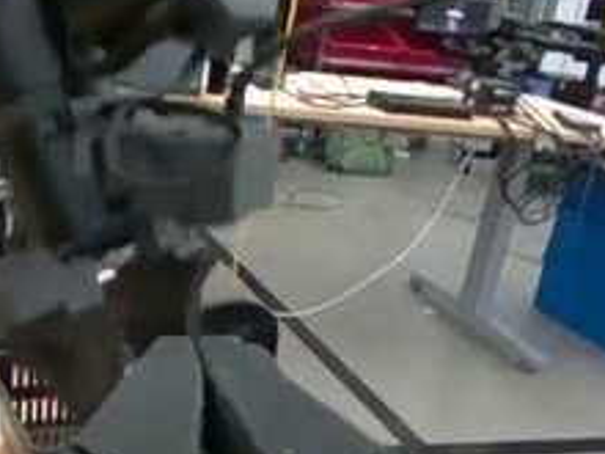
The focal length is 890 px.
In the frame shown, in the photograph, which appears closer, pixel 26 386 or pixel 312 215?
pixel 26 386

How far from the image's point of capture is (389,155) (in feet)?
17.161

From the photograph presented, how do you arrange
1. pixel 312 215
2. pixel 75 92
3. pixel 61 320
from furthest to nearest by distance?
pixel 312 215 > pixel 75 92 > pixel 61 320

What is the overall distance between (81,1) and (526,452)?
2.386 metres

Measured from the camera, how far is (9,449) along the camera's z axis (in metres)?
0.522

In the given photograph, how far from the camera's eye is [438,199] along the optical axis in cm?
476.1

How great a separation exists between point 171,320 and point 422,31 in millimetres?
4676

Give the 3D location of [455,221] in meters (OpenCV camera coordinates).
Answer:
(0.681, -0.027, 4.421)

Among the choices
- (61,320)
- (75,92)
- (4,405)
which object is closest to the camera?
(61,320)

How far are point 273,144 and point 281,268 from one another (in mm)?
3115

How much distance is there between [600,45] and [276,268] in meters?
2.542

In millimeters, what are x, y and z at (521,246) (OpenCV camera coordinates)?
(895, 81, 4074)

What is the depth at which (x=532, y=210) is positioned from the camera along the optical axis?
3.749m

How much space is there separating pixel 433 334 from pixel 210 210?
2.878 m

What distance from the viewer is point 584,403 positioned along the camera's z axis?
2.893 metres

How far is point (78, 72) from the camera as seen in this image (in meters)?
0.340

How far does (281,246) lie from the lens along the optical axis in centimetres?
371.2

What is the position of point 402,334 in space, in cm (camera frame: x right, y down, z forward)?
(31.3, 35.8, 311.2)

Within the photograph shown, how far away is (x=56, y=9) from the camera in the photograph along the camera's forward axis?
335 millimetres

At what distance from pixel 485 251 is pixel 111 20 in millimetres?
2897

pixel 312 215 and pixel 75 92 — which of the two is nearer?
pixel 75 92

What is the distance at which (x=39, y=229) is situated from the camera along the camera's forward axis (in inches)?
13.35

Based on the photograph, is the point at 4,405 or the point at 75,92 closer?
the point at 75,92
